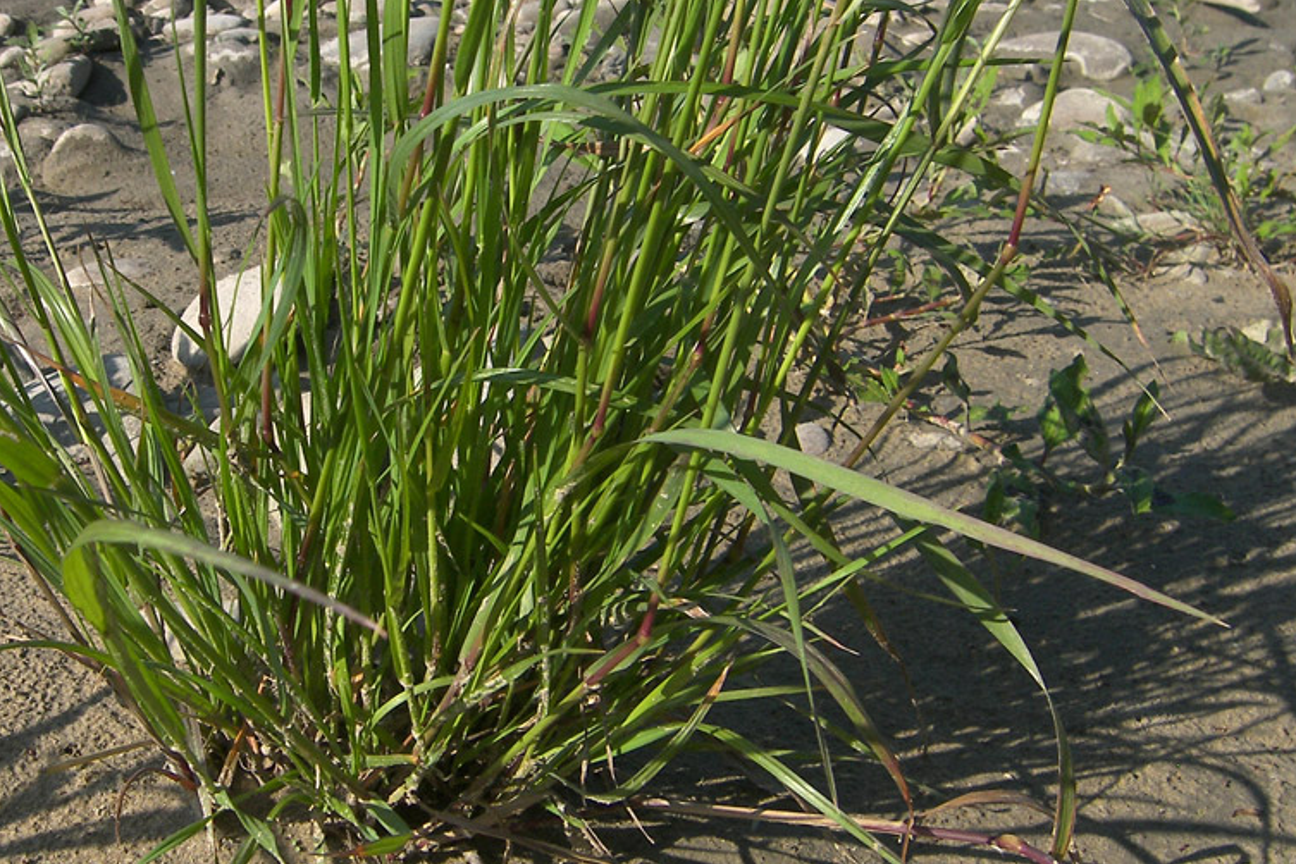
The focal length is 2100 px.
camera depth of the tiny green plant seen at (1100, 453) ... 110.0 cm
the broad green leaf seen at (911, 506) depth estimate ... 70.6 cm
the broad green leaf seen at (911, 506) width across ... 0.9 cm
